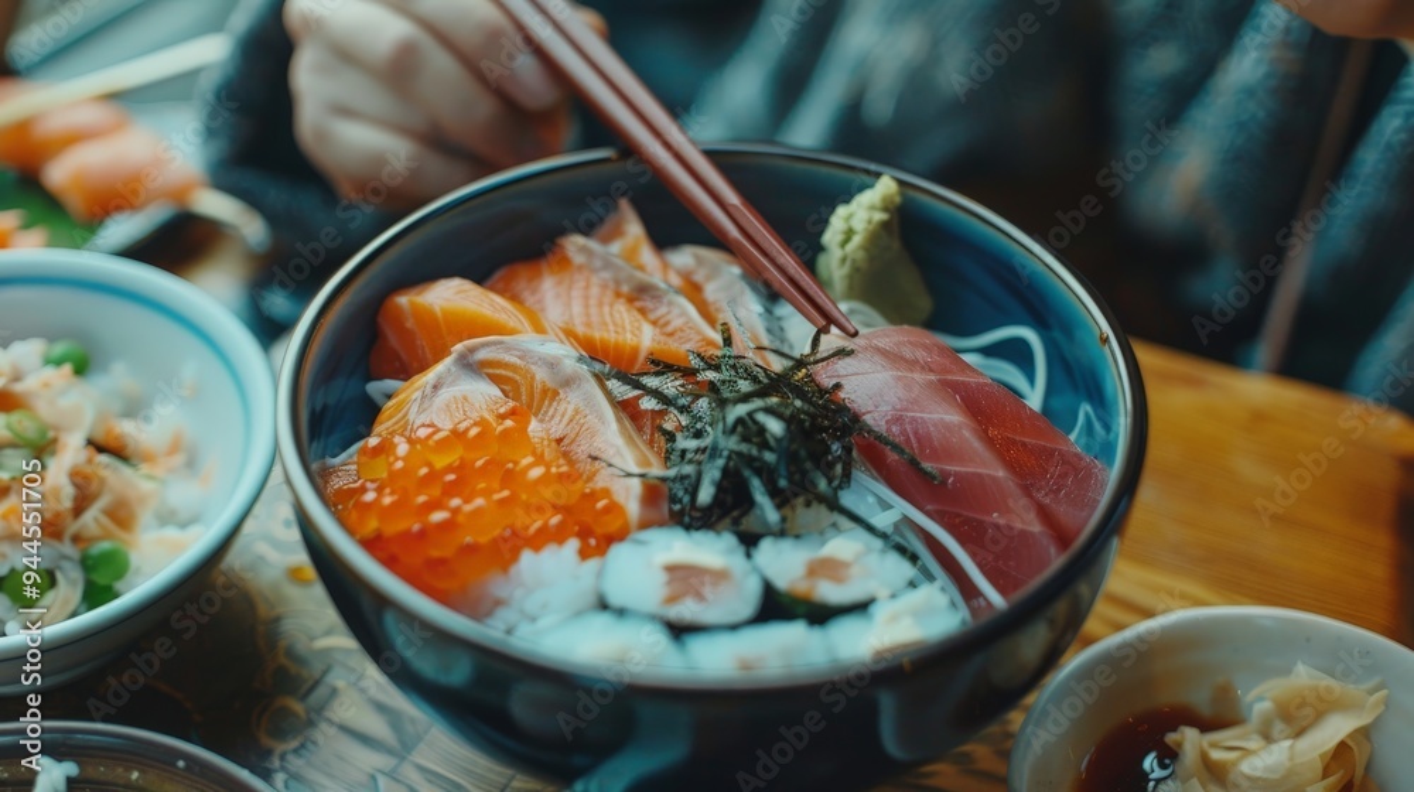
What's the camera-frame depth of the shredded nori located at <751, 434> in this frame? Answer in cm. 33.5
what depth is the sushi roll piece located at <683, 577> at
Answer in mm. 311
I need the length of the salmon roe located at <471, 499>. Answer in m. 0.056
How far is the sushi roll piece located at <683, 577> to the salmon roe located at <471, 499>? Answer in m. 0.044
